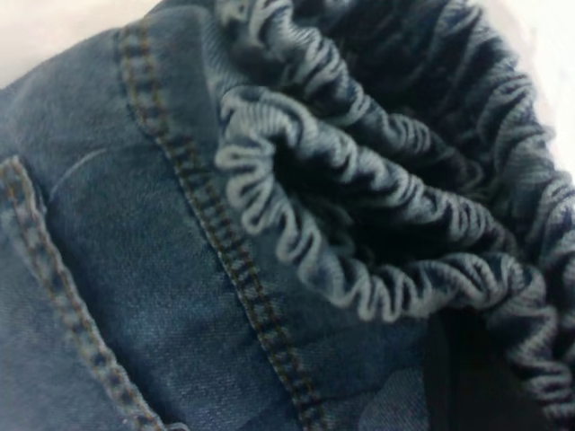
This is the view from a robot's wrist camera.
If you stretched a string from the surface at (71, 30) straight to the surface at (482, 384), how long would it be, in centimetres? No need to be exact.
About 29 centimeters.
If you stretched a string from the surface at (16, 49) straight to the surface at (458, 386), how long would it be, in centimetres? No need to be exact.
About 28 centimeters.
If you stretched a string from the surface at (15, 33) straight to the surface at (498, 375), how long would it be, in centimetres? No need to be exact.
About 29 centimeters.
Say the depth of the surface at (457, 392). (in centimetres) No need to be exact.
About 9 centimeters.
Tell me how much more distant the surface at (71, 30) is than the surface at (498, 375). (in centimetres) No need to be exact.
About 20 centimeters.
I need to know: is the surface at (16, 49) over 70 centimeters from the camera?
No.
